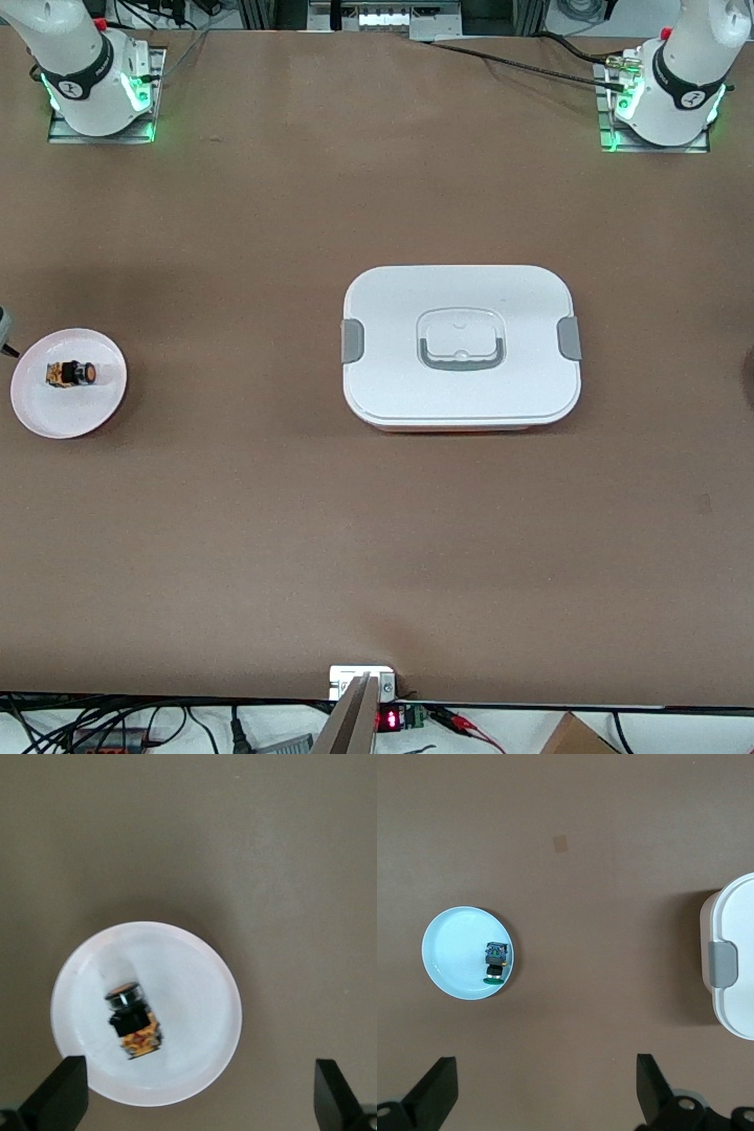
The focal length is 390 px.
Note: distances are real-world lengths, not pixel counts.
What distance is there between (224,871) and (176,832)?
0.059m

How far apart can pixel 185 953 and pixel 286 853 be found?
0.457 feet

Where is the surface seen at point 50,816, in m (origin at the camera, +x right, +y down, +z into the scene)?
(-0.133, -0.123, 0.387)

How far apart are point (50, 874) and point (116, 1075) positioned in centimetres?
20.9

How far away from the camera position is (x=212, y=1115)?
408mm

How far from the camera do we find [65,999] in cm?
39.3

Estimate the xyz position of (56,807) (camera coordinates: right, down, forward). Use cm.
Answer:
(-12.7, -13.1, 38.5)

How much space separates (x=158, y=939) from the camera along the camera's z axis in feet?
1.250

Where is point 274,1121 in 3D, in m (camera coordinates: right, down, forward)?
(0.090, 0.187, 0.403)

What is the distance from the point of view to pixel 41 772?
383 mm

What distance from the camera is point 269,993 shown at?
1.270 ft

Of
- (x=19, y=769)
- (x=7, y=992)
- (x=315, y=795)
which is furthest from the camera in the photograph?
(x=7, y=992)

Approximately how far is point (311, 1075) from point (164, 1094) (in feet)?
0.491

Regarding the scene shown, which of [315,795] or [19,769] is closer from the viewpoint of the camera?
[315,795]

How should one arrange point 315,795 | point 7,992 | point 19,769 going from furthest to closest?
point 7,992 > point 19,769 > point 315,795

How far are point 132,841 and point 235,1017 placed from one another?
19.8cm

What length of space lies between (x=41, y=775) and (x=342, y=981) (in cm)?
35.8

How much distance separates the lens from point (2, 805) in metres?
0.390

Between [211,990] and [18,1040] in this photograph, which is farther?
[18,1040]

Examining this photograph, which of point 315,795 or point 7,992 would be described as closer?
point 315,795

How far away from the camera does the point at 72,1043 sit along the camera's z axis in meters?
0.398

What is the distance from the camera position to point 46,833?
38.9cm

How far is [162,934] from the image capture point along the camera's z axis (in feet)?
1.242
